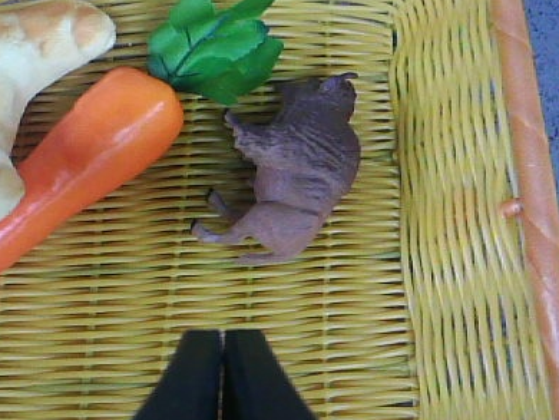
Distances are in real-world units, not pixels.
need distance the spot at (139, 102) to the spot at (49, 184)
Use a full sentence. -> The spot at (139, 102) and the spot at (49, 184) are 5.1 centimetres apart.
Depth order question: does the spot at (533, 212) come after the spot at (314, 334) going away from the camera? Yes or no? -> no
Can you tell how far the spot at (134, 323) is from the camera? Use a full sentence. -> Seen from the camera, the spot at (134, 323) lies at a depth of 30.3 centimetres.
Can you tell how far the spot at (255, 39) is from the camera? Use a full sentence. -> The range from the camera to the spot at (255, 39) is 30.9 centimetres.
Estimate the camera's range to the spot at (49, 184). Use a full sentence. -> The distance between the camera and the spot at (49, 184) comes out to 28.8 centimetres.
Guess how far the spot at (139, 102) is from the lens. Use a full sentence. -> Measured from the camera, the spot at (139, 102) is 29.4 centimetres away.
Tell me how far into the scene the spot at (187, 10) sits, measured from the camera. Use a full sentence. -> The spot at (187, 10) lies at roughly 29.7 centimetres from the camera.
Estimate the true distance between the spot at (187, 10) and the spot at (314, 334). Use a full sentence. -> The distance separating the spot at (187, 10) and the spot at (314, 334) is roughly 14.8 centimetres.
